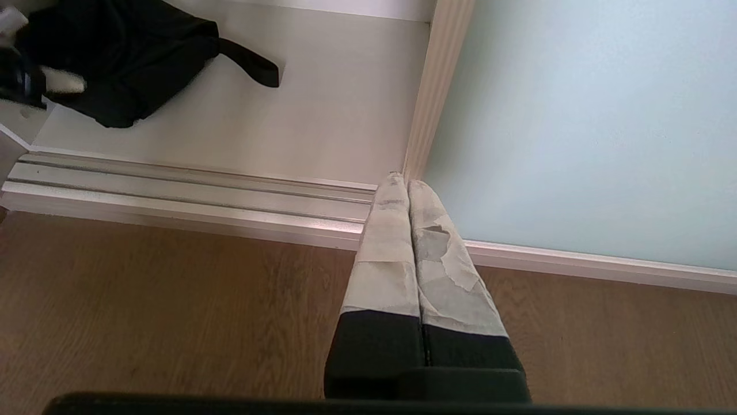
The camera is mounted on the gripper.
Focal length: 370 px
**Determine whether the floor seen at x=173, y=311 is located at a distance greater than 40 inches from the camera.**
no

**Determine whether the point at x=147, y=355 is located at a distance greater than 10 inches from the camera.**
yes

**Determine whether the point at x=676, y=34 is located at a distance greater than 5 inches from the camera.**
yes

**Determine whether the point at x=715, y=223 is located at a distance greater than 14 inches from the camera.**
yes

